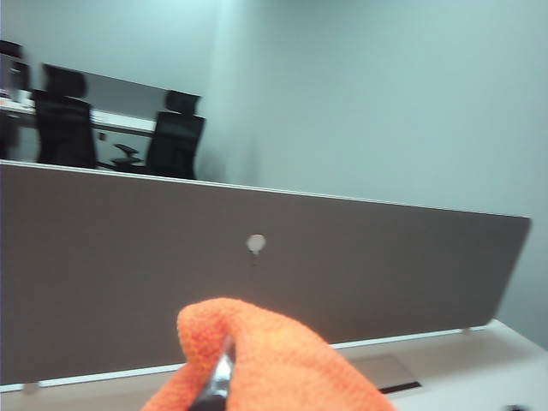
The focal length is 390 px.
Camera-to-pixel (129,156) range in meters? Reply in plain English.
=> The z-distance from the camera to pixel (129,156) is 3.30 m.
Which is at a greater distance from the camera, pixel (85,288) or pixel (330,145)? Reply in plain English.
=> Seen from the camera, of pixel (85,288) and pixel (330,145) the further one is pixel (330,145).
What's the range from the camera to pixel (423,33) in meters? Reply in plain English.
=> The distance between the lens and pixel (423,33) is 1.69 m.
